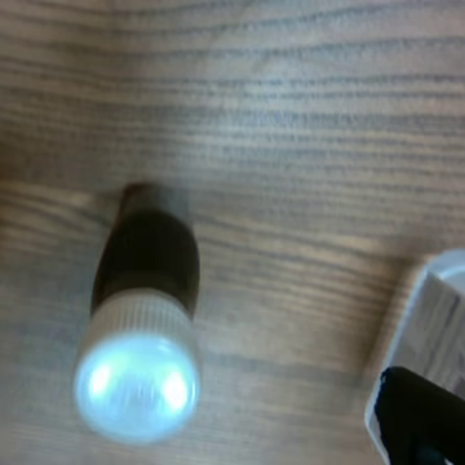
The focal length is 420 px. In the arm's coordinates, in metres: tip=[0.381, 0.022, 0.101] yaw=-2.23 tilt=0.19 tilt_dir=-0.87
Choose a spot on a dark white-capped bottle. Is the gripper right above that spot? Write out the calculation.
Dark white-capped bottle: pixel (140, 366)
Going straight down, the gripper lands at: (173, 382)
Error right in the image ~ -0.008 m
Error up in the image ~ 0.008 m
Image right, in the arm's axes = (cos(yaw), sin(yaw)) = (cos(-2.23), sin(-2.23)) = (-0.612, -0.790)
Image up, in the arm's axes = (-sin(yaw), cos(yaw)) = (0.790, -0.612)
Move = error right * image right + error up * image up = -0.008 * (-0.612, -0.790) + 0.008 * (0.790, -0.612) = (0.011, 0.001) m
New position = tip + move = (0.381, 0.022) + (0.011, 0.001) = (0.392, 0.023) m
Distance to move = sqrt(0.011**2 + 0.001**2) = 0.011 m
Lined up (within 0.02 m)? 0.011 < 0.02, so yes
